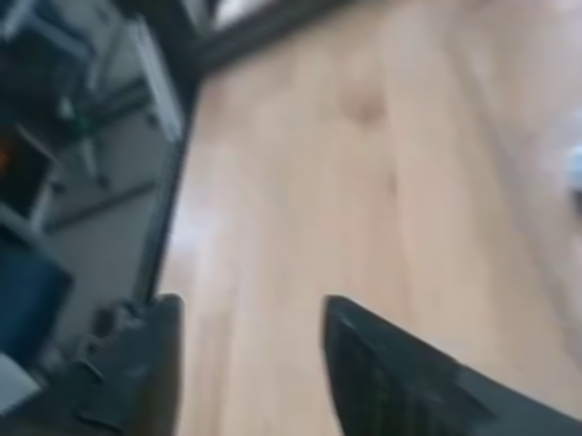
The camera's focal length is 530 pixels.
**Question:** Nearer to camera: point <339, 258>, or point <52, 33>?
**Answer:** Point <339, 258> is closest.

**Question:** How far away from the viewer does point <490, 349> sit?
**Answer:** 31.7 cm, roughly.

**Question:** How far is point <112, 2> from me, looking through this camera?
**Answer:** The camera is 61.8 cm from point <112, 2>.

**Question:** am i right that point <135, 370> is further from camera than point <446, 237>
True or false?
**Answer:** false

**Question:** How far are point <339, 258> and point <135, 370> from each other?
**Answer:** Approximately 34.6 cm.

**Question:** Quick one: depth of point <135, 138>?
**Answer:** Approximately 264.8 cm.

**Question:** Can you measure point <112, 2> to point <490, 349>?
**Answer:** The distance is about 55.9 cm.

